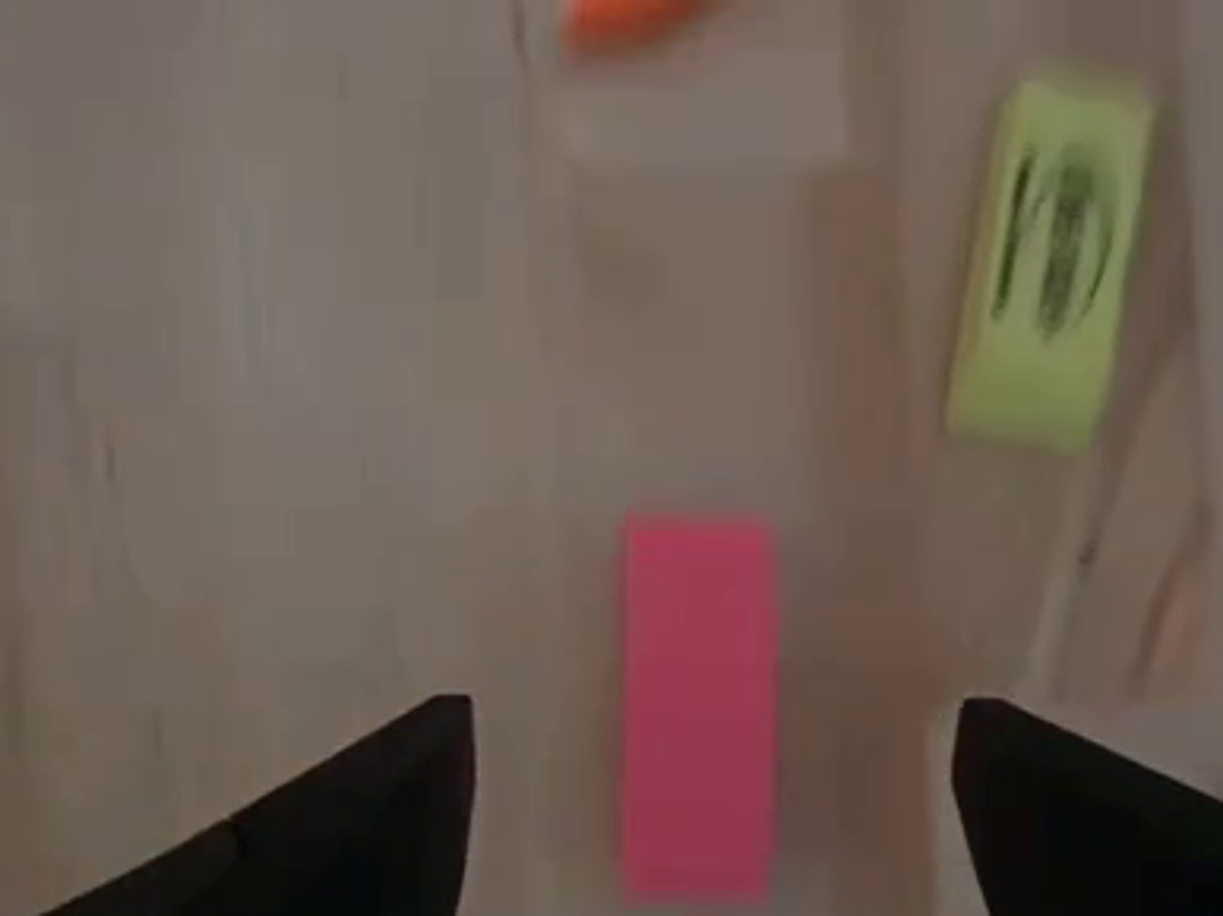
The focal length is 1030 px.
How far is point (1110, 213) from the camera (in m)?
0.143
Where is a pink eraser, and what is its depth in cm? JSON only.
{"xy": [699, 709], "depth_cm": 13.8}
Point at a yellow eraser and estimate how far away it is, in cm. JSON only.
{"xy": [1050, 260], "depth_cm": 14.3}
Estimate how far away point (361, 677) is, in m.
0.134
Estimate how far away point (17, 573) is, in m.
0.129
